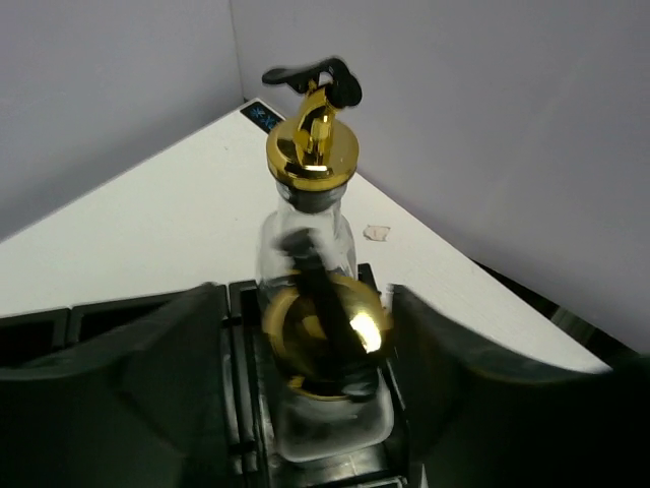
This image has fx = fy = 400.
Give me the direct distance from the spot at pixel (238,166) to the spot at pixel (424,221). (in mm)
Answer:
238 mm
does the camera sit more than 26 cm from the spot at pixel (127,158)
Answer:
Yes
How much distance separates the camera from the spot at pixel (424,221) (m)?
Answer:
0.484 m
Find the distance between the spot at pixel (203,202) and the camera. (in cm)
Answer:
46.3 cm
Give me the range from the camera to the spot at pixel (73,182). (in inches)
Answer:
18.8 in
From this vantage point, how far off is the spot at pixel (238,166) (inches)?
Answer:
19.5 in
